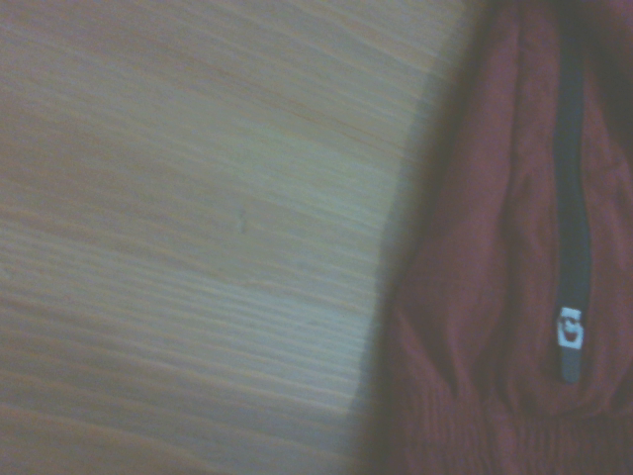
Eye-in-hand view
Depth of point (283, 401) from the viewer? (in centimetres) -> Roughly 15.6 centimetres.
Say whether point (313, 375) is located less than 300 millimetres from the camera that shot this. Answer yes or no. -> Yes.
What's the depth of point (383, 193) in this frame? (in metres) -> Roughly 0.184 metres.
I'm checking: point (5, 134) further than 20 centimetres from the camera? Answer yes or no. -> No.
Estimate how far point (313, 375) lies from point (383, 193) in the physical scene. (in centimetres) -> Roughly 5.9 centimetres.
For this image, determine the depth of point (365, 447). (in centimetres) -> Roughly 16.3 centimetres.
